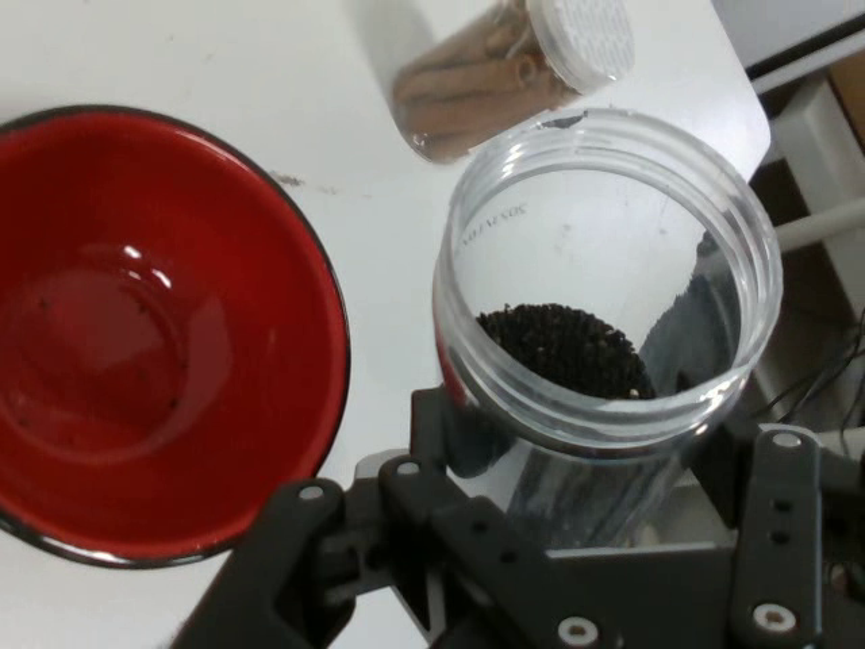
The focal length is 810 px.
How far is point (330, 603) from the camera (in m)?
0.136
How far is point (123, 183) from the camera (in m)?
0.300
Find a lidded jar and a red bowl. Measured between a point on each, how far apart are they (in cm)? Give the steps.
Lidded jar: at (473, 93), depth ~ 42.2 cm
Red bowl: at (134, 340), depth ~ 32.2 cm
Gap in the image plane ~ 18.6 cm
Depth gap = 42.2 - 32.2 = 10.0 cm
Distance = sqrt(gap in the image plane**2 + depth gap**2) = sqrt(18.6**2 + 10.0**2) = 21.1 cm
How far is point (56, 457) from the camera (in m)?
0.293
